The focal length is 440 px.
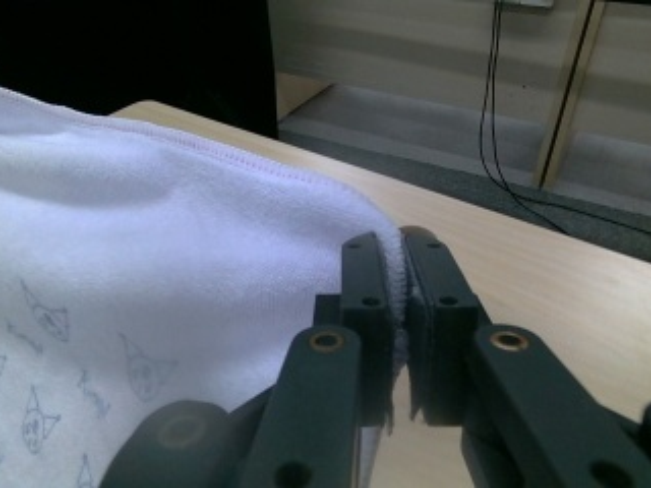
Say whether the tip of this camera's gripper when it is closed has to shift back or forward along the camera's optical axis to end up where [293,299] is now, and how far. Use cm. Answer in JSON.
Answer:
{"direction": "forward", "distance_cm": 2.7}

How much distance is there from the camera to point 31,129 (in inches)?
8.04

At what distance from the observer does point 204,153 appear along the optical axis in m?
0.177

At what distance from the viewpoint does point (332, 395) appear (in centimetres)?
6.0

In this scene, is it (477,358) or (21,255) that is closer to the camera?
(477,358)

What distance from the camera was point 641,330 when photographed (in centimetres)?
32.8

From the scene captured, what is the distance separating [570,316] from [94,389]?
33.5cm

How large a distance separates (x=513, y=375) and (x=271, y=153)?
54.7cm

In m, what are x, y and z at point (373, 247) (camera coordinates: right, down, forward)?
(0.012, 0.001, 0.108)

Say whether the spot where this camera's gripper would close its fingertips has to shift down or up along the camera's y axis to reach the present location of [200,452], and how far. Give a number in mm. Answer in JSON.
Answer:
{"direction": "down", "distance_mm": 19}

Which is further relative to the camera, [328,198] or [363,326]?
[328,198]

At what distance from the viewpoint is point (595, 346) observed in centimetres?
32.2

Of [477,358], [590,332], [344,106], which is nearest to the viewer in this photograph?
[477,358]

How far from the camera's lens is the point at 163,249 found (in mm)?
165

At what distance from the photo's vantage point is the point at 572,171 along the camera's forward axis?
61.27 inches

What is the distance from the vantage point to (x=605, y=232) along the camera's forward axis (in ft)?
4.414

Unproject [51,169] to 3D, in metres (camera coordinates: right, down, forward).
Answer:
(-0.113, -0.031, 0.190)

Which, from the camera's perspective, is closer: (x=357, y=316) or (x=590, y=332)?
(x=357, y=316)

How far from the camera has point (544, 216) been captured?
1427 mm

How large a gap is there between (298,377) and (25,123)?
0.205 metres

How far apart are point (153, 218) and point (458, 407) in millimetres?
135

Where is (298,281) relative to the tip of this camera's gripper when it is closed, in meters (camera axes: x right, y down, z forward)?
(-0.024, 0.006, 0.030)

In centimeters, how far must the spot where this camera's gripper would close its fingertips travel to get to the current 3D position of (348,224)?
3.0

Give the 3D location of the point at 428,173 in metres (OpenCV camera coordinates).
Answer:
(0.386, -0.263, 1.634)

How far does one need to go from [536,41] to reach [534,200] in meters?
0.514

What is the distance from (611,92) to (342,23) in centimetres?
89.7

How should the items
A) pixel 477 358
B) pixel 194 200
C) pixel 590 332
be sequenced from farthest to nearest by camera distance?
pixel 590 332 → pixel 194 200 → pixel 477 358
